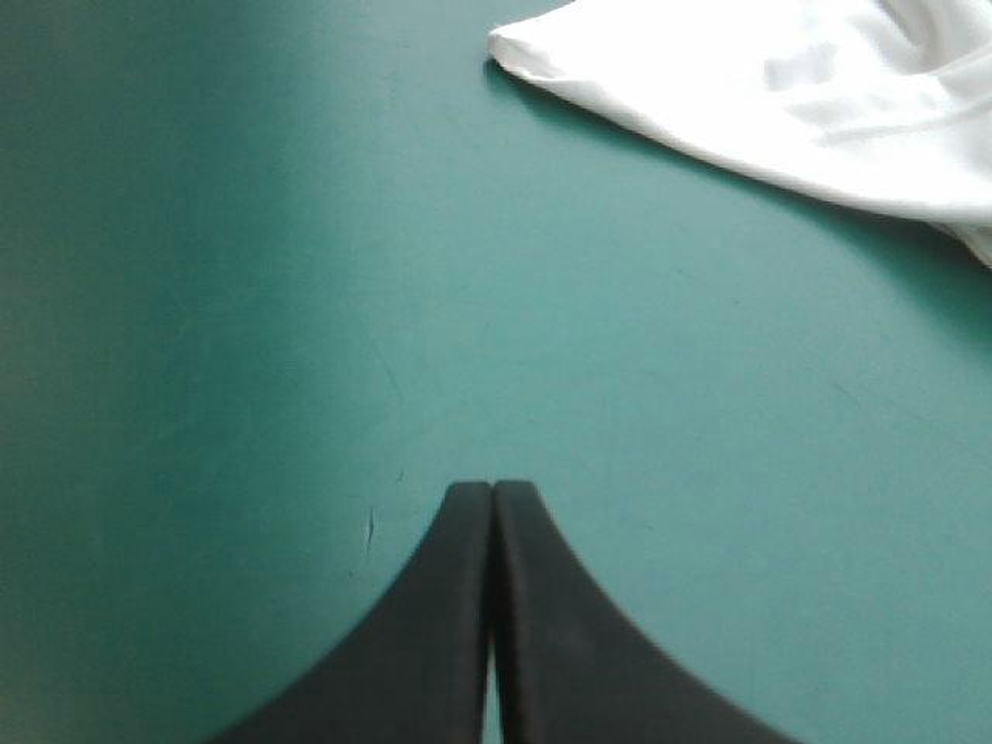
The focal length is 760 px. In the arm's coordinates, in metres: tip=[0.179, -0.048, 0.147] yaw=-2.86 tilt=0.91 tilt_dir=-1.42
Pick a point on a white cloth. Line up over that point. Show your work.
White cloth: at (845, 101)
Where the gripper would land: (446, 631)
Gap right in the image ≈ 0.151 m
Gap up in the image ≈ 0.192 m
Image right, in the arm's axes = (cos(yaw), sin(yaw)) = (cos(-2.86), sin(-2.86)) = (-0.961, -0.278)
Image up, in the arm's axes = (-sin(yaw), cos(yaw)) = (0.278, -0.961)
Move = gap right × image right + gap up × image up = 0.151 × (-0.961, -0.278) + 0.192 × (0.278, -0.961) = (-0.092, -0.226) m
New position = tip + move = (0.179, -0.048) + (-0.092, -0.226) = (0.087, -0.274) m
Length of the move = √((-0.092)² + (-0.226)²) = 0.244 m
Lined up before moving (within 0.02 m)? 0.244 ≥ 0.02, so no
